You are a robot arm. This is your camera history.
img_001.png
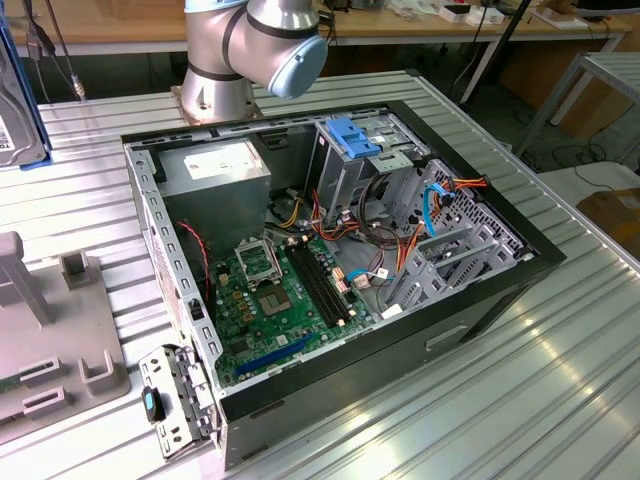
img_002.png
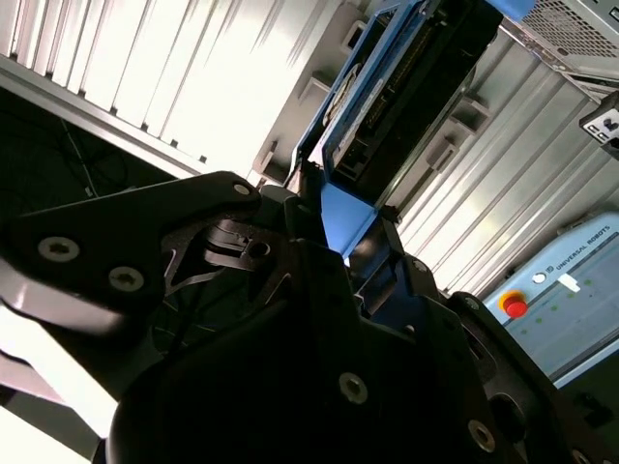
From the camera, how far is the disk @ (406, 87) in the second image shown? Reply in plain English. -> The depth is 13.3 cm.
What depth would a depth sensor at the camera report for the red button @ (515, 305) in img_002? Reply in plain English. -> It's roughly 52.3 cm from the lens.
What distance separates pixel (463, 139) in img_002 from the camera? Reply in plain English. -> 45.6 cm, roughly.
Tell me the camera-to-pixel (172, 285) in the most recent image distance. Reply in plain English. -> 9.7 cm, roughly.
